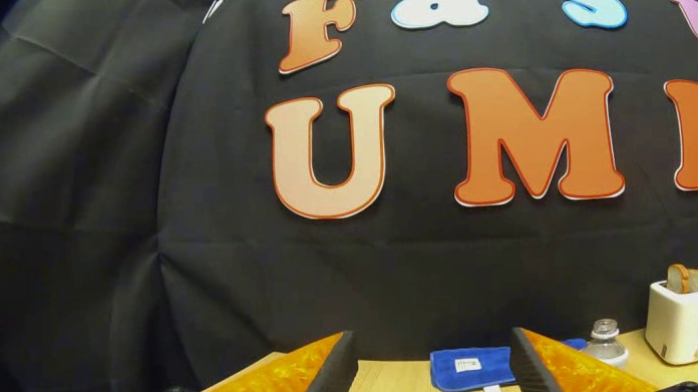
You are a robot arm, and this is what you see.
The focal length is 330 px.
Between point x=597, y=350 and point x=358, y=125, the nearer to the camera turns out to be point x=597, y=350.
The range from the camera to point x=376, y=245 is 62.5 cm.
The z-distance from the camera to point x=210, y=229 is 73.1 cm.
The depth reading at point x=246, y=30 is 79.7 cm.
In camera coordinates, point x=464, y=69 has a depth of 58.4 cm.
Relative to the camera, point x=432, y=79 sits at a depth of 60.6 cm.
